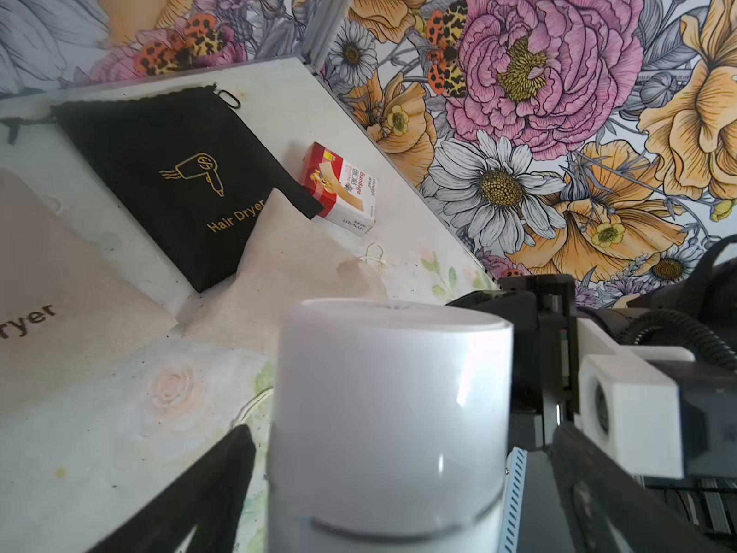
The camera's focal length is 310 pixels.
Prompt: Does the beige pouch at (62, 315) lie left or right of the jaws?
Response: Left

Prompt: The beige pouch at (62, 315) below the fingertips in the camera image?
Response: No

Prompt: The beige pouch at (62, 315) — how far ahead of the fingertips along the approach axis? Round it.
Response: 14 cm

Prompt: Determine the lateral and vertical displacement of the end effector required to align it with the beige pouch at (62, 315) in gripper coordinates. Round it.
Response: Left 27 cm and down 6 cm

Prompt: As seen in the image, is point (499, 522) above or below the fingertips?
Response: Below

